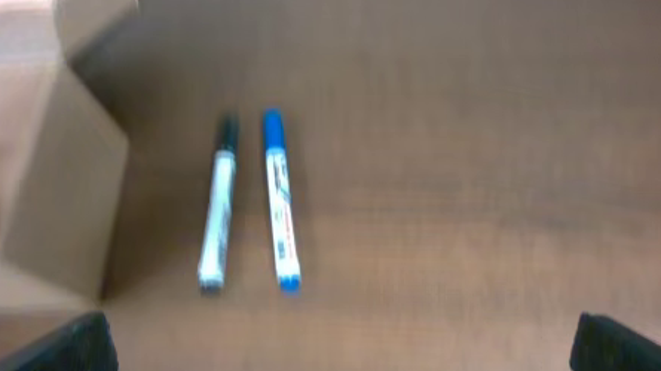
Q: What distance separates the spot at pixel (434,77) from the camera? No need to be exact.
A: I'd say 40cm.
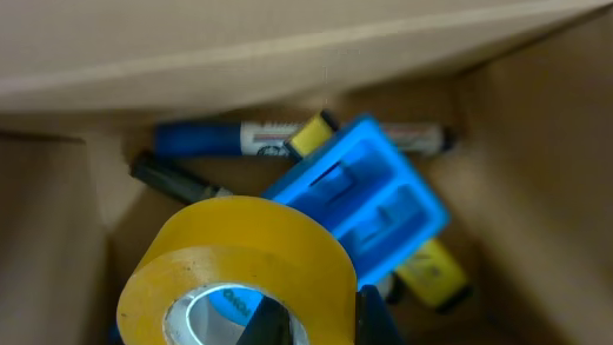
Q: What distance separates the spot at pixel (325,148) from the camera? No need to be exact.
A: I'd say 14cm.
